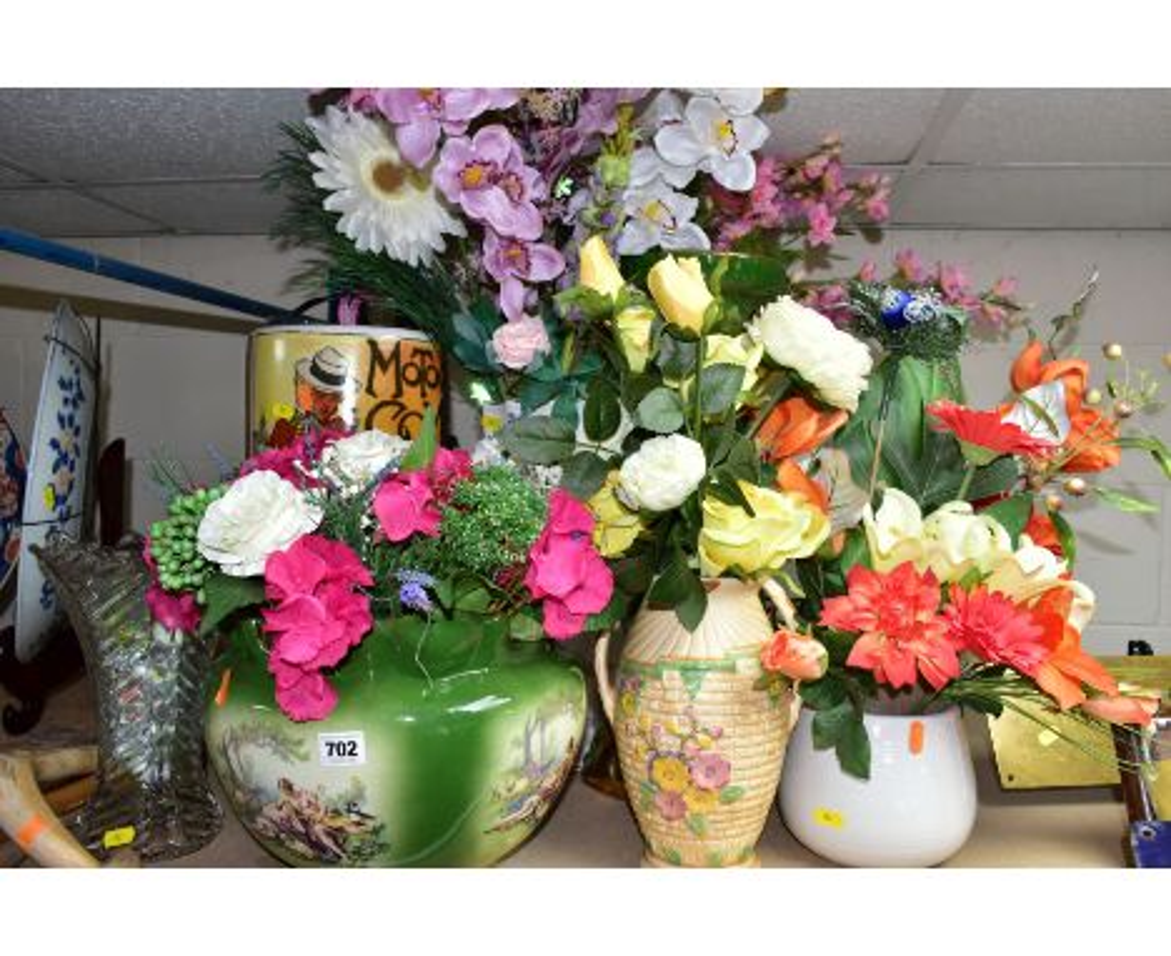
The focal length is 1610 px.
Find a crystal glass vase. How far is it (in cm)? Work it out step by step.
Position in the image: (136, 706)
Edge pixels: (98, 546), (173, 857)
Apparent size = sqrt((173 - 98)**2 + (857 - 546)**2) = 320 px
Real size ~ 23.8 cm
Distance = focal length * real size / apparent size = 1610 * 23.8 / 320 = 119.7 cm
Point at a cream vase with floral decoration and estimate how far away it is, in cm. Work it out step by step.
Position in the image: (701, 727)
Edge pixels: (694, 864), (709, 579)
Apparent size = sqrt((709 - 694)**2 + (864 - 579)**2) = 285 px
Real size ~ 19.8 cm
Distance = focal length * real size / apparent size = 1610 * 19.8 / 285 = 111.9 cm
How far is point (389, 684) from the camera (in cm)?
106.5
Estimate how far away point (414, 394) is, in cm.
134.4
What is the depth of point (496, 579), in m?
1.093
